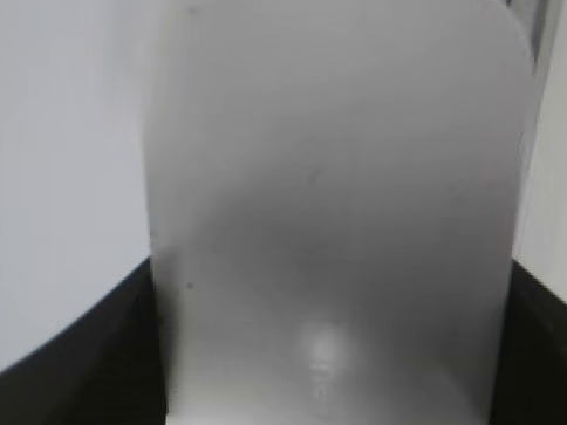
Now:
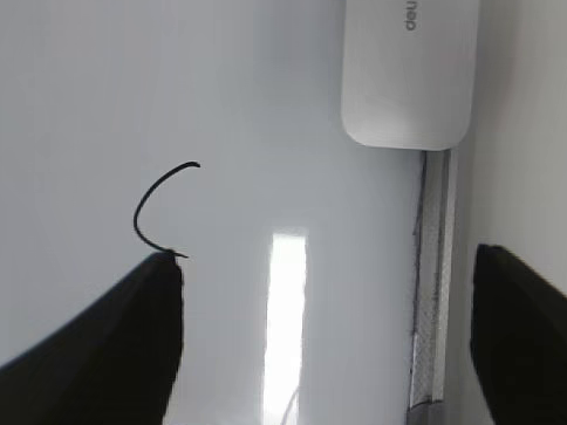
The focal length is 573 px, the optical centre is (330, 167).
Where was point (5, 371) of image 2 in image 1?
on the gripper
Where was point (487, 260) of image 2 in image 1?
on the gripper
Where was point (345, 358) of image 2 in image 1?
out of view
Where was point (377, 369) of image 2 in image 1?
out of view
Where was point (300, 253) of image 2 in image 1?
out of view
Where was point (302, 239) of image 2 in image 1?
out of view
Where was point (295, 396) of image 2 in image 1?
out of view
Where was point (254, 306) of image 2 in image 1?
out of view
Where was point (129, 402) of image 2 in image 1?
on the gripper
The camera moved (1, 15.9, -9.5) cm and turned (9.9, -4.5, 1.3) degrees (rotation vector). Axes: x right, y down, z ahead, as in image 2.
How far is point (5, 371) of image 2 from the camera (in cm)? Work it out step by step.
Same point in image 1: it moves with the camera, so can't triangulate
Depth ≈ 7.7 cm
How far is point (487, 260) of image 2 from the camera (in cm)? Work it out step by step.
Same point in image 1: it moves with the camera, so can't triangulate
Depth ≈ 10.8 cm
